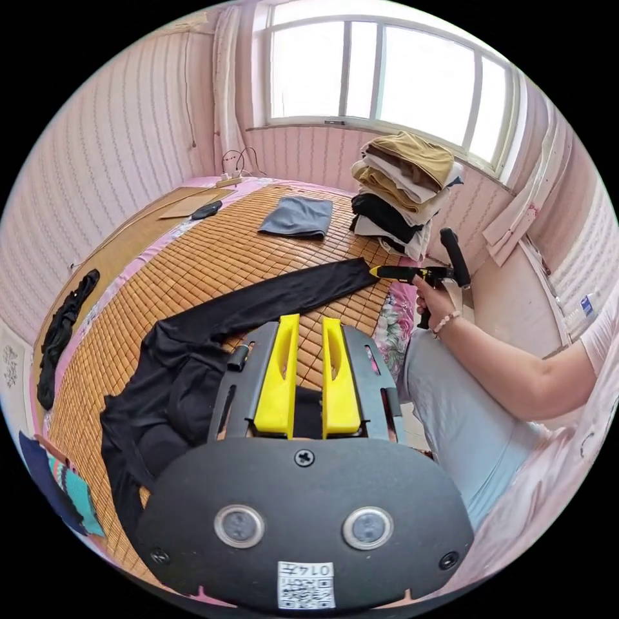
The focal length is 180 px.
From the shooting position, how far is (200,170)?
133.2 cm

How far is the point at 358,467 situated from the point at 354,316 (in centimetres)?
41.6

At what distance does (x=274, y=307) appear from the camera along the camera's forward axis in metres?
0.446

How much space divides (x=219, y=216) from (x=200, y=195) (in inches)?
21.58

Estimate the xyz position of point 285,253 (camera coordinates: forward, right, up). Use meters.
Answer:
(0.575, -0.089, 0.208)

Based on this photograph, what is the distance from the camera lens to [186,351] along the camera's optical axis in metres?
0.366

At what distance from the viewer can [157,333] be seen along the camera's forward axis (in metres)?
0.378

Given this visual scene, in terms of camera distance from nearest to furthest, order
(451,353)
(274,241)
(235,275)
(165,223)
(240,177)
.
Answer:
(451,353)
(235,275)
(274,241)
(165,223)
(240,177)

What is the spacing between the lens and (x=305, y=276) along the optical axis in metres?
0.509

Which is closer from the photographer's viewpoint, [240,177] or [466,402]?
[466,402]

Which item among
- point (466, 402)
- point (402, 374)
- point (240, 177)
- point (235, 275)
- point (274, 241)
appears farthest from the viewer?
point (240, 177)

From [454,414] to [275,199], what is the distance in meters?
1.095

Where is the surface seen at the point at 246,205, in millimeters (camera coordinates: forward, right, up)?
(804, -340, 572)

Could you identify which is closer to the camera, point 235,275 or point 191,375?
point 191,375

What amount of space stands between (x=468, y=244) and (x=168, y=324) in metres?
2.090

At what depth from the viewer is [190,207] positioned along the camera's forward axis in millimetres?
849

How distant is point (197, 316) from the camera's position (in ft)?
1.398

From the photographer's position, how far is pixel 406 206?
432 mm

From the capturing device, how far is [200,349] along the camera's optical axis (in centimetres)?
36.6

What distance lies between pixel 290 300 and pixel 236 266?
236mm

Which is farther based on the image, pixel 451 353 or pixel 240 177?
pixel 240 177

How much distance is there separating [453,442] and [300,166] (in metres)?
2.060

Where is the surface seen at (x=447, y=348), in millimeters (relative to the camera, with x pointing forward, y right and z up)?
(314, 283, -68)
